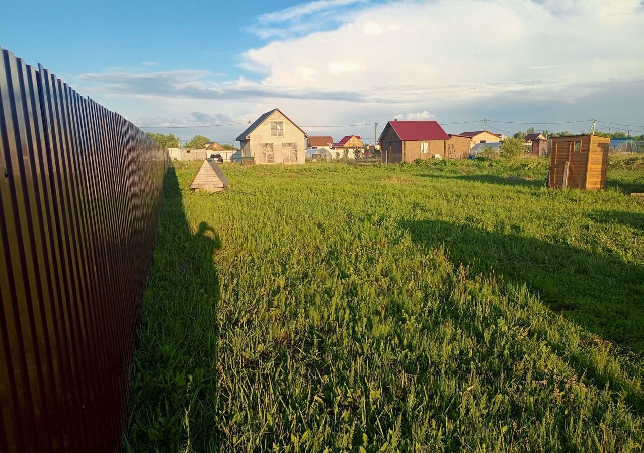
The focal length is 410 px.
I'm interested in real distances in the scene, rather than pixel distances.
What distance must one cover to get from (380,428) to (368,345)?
3.65ft

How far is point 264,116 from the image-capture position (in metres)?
47.7

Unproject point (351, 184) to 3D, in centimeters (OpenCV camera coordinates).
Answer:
(138, -194, 1880)

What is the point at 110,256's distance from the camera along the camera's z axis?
3094 millimetres

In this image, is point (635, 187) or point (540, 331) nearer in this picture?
point (540, 331)

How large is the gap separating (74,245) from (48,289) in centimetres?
53

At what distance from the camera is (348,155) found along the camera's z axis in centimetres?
6625

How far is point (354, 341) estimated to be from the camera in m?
4.04

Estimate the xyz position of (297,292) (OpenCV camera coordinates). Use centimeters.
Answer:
(-32, 86, 527)

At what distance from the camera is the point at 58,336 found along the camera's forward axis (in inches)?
67.1

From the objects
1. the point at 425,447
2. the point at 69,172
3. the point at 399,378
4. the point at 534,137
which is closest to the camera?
the point at 69,172

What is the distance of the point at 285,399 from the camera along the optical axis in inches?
126

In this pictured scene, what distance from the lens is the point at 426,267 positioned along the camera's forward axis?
639 centimetres

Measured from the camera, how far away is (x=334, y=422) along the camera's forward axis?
9.46 ft

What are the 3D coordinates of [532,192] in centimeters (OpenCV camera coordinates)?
(773, -125, 1494)

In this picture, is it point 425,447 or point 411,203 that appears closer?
point 425,447

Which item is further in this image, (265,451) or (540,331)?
(540,331)

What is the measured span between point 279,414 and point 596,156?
16.5 meters

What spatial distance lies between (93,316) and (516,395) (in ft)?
10.2

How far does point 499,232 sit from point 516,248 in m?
1.31

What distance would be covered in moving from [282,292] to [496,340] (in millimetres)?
2534

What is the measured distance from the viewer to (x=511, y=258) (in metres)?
7.00

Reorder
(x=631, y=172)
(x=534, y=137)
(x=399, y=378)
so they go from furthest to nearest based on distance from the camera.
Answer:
(x=534, y=137), (x=631, y=172), (x=399, y=378)
